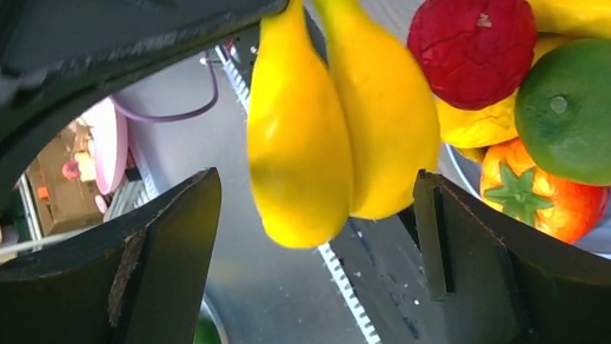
[INFO] closer to TCP (the red fruit @ <472, 40>/the green fruit @ <597, 110>): red fruit
